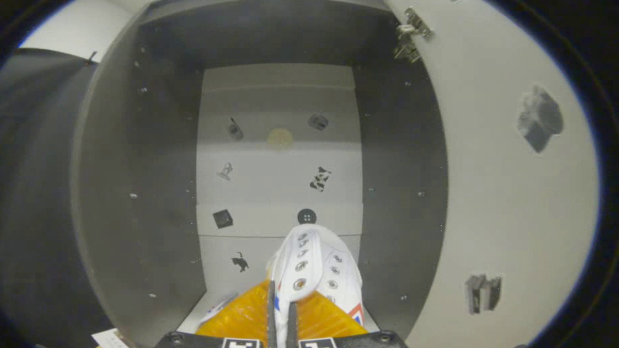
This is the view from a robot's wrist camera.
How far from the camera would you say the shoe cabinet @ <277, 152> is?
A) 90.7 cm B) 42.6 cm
B
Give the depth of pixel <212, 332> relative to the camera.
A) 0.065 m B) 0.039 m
A
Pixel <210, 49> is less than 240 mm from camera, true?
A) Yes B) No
B
